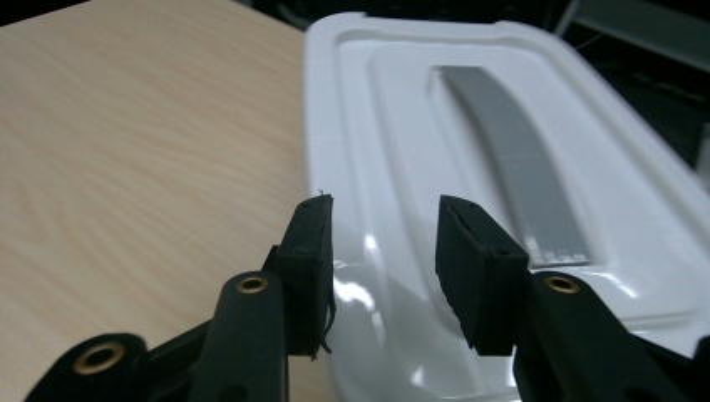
In the actual world, point column 235, row 302 is how far from the lid seen at column 394, row 126?
A. 0.16 meters
B. 0.05 meters
C. 0.09 meters
D. 0.30 meters
=> A
in the picture how much farther away the lid seen at column 394, row 126 is than point column 235, row 302
A. 0.04 meters
B. 0.14 meters
C. 0.09 meters
D. 0.06 meters
=> B
Who is nearer to the camera, point column 687, row 20 or point column 203, row 206?
A. point column 687, row 20
B. point column 203, row 206
=> B
Which of point column 109, row 136 and point column 174, row 61 is at the front, depth-wise?
A. point column 109, row 136
B. point column 174, row 61
=> A
Length of the straight line joining point column 174, row 61 and point column 195, row 213?
A. 0.12 meters
B. 0.22 meters
=> B
Determine whether point column 195, row 213 or point column 252, row 149 is closer to the camera.
A. point column 252, row 149
B. point column 195, row 213
=> B
For the log: distance between point column 687, row 20 and point column 109, row 136?
A. 9.17 meters
B. 18.54 meters
C. 4.54 meters
D. 2.25 meters
=> D
